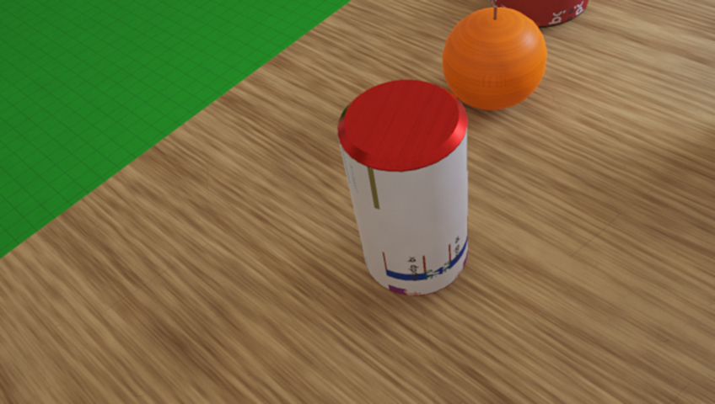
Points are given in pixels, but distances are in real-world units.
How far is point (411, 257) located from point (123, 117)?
1600 mm

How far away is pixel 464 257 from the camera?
15.10 inches

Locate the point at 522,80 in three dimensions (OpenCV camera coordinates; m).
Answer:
(0.116, -0.086, 0.440)

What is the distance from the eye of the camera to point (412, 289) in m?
0.378

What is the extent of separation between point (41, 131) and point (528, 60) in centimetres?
168.6

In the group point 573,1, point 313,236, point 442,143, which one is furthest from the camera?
point 573,1

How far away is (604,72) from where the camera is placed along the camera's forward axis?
49.5cm

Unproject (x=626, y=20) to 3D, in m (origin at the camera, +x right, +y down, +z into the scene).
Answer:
(0.229, -0.155, 0.532)

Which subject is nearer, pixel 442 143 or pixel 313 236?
pixel 442 143

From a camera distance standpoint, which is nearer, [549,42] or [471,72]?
[471,72]

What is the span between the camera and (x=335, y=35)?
57.5cm

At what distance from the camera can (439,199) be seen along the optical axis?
1.048 ft

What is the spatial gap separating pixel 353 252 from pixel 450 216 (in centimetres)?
9.8

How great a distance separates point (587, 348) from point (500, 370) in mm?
51

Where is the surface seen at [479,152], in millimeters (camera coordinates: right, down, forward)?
(89, -36, 458)

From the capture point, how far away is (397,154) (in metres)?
0.298

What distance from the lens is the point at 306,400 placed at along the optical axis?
0.354 m

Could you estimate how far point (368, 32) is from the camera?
0.571m

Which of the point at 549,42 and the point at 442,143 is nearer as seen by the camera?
the point at 442,143

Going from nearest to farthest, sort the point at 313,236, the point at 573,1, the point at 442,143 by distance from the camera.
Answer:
the point at 442,143
the point at 313,236
the point at 573,1

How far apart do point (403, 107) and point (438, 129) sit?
25 mm

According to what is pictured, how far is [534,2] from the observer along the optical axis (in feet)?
1.705

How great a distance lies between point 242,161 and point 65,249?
0.142 m
